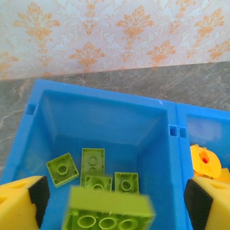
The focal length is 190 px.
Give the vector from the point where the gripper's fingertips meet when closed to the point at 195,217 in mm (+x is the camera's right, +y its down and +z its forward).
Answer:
(35, 11, -10)

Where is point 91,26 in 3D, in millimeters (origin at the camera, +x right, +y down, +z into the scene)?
(-35, -131, 278)

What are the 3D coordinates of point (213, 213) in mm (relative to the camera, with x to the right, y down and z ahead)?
(37, 37, 69)

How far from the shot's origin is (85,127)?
0.251m

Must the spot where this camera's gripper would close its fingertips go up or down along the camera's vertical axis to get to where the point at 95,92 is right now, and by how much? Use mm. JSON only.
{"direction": "up", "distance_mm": 58}

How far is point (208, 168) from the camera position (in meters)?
0.257

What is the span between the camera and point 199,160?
256 mm

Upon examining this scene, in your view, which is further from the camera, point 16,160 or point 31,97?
point 31,97

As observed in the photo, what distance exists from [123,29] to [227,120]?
0.658 ft

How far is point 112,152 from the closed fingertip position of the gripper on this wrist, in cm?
19.1

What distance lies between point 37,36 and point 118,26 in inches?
4.77

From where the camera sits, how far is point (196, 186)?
0.082 metres

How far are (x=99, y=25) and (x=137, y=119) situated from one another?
0.158 m

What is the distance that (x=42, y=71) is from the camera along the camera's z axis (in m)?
0.329

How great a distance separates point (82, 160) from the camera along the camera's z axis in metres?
0.256

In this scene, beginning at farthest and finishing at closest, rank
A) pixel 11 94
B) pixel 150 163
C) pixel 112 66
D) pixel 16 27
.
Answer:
pixel 112 66, pixel 11 94, pixel 16 27, pixel 150 163

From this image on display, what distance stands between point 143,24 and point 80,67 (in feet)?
0.432

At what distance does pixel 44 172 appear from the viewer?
0.789 feet

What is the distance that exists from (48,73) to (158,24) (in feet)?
0.674

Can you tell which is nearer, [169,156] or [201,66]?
[169,156]

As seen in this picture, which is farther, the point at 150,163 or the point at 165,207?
the point at 150,163

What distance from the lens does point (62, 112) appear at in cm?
22.4

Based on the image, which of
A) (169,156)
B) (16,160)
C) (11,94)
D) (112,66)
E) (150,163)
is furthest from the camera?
(112,66)

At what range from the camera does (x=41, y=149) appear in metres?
0.213

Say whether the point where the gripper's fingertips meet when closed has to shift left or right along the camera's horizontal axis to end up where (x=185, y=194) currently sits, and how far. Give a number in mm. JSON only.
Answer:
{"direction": "right", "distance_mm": 34}

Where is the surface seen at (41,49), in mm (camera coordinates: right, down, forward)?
(-113, -101, 290)

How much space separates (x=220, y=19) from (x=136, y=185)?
0.315 meters
